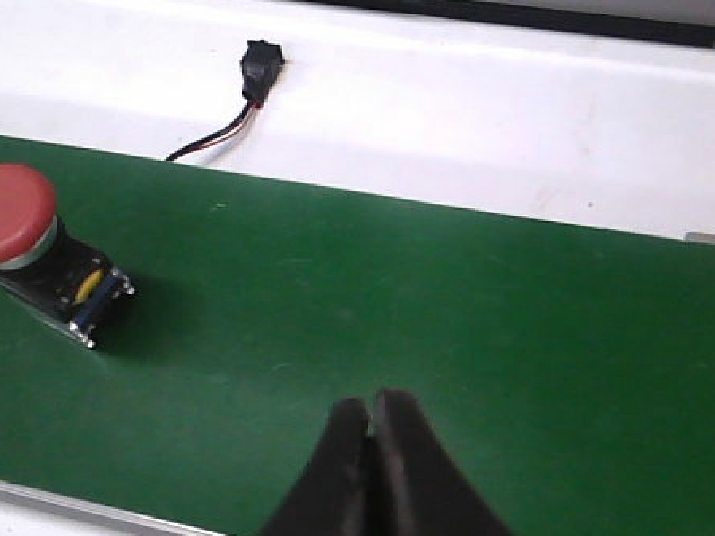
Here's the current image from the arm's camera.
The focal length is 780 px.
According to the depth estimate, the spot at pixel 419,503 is 82 mm from the camera.
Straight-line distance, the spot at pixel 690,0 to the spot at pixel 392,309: 260 mm.
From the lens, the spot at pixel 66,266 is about 276 mm away.
